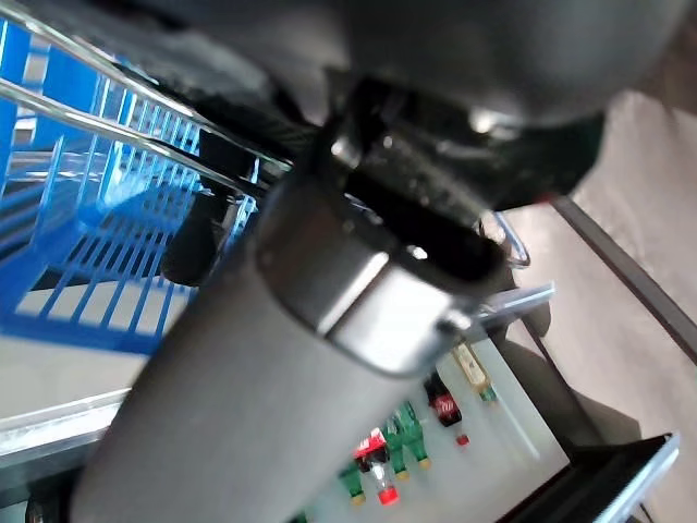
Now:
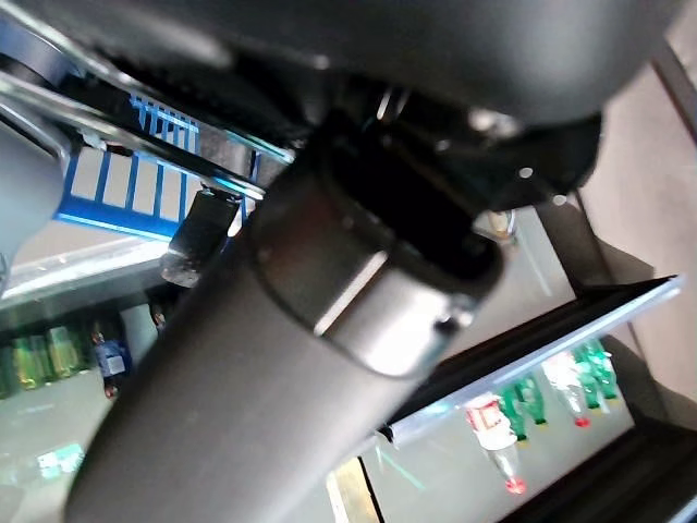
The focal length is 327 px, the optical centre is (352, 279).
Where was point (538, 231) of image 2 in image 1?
[512, 383]
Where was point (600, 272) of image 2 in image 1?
[585, 429]
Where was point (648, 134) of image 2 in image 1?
[591, 288]
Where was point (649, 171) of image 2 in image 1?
[602, 322]
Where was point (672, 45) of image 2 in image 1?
[593, 216]
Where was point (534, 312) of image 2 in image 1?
[530, 485]
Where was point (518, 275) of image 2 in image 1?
[504, 437]
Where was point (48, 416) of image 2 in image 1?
out of view
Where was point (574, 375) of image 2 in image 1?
out of view
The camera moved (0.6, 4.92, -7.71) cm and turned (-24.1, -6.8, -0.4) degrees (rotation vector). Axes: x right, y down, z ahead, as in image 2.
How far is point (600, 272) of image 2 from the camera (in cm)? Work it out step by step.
In image 1: (585, 429)
Lens distortion: small
Corrected for the turn = (585, 429) rotated by (24.1, 6.8, 0.4) degrees = (621, 290)
Parallax in x = 621 - 600 = 21 px
Pixels from centre = 621 - 352 = 269 px
Depth = (focal length * move right - pixels from centre * move ahead) / parallax = (327 * 0.6 - 269 * (-7.71)) / 21 = (196.2 - (-2073.99)) / 21 = 2270.19 / 21 = 108.1 cm
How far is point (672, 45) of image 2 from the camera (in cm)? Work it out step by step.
In image 1: (593, 216)
Lens distortion: too large to triangulate
Depth by eye ≈ 76.6 cm
